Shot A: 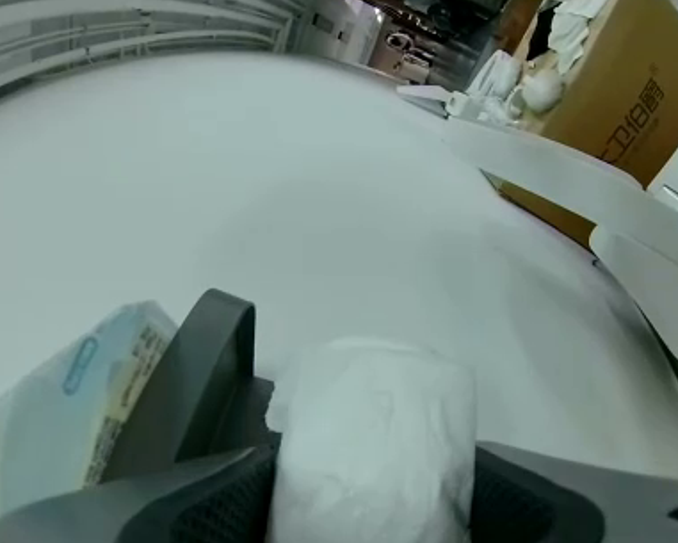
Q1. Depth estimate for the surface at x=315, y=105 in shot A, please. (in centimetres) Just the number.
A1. 78.1

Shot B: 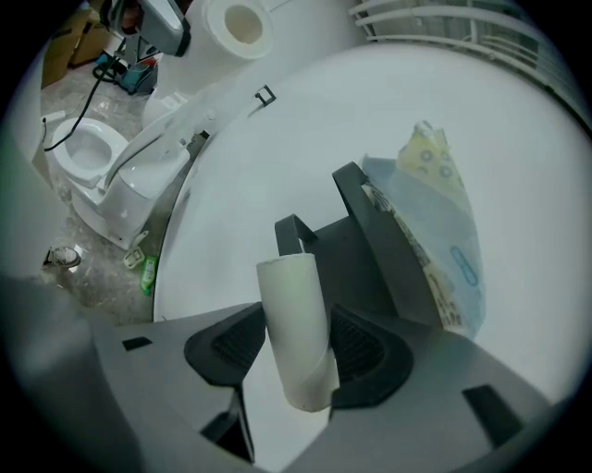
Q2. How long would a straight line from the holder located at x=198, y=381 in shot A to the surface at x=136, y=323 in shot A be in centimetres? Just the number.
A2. 3.2

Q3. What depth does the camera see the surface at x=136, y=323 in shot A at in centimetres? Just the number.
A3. 8.3

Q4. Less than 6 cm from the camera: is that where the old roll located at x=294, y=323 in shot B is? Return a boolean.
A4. false

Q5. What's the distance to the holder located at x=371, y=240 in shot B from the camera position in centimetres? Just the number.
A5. 9.0

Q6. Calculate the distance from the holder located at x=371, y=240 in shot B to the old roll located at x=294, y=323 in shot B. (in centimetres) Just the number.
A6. 7.9

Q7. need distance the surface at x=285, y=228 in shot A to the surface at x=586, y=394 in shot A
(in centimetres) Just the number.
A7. 42.9

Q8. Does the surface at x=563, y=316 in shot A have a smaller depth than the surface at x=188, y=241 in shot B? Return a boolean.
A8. true

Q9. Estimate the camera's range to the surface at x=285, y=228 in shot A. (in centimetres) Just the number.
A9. 30.1

